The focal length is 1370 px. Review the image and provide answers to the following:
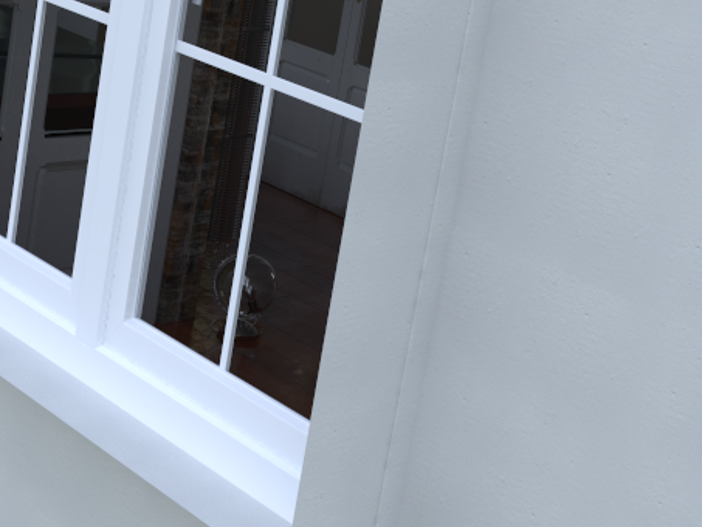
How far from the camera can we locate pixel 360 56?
253 inches

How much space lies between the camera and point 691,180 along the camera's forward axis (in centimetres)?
198

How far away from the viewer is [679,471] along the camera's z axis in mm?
2067

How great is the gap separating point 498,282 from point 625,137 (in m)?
0.35

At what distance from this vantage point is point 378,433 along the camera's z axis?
2.37m

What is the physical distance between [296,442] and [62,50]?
2290mm

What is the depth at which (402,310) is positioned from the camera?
7.56ft

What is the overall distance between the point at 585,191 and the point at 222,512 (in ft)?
2.85

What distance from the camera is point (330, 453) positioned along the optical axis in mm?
2296

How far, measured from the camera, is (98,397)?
283cm

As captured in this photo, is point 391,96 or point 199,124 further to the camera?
point 199,124

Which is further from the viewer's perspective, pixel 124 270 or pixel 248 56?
pixel 248 56

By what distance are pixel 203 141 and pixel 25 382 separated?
2.13m

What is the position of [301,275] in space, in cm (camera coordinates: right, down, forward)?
(-20, 4, 576)

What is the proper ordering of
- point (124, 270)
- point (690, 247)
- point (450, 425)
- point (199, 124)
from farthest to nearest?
point (199, 124) → point (124, 270) → point (450, 425) → point (690, 247)

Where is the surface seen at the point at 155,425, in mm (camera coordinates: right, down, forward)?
(-368, 302, 2730)

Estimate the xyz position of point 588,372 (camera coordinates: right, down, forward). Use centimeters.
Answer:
(37, 17, 216)

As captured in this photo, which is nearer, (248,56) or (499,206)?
(499,206)

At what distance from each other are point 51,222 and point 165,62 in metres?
2.06

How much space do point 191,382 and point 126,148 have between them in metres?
0.47

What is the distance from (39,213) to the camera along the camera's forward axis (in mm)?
4536

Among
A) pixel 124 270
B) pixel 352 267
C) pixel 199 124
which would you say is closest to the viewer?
pixel 352 267

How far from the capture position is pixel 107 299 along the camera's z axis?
9.24 feet
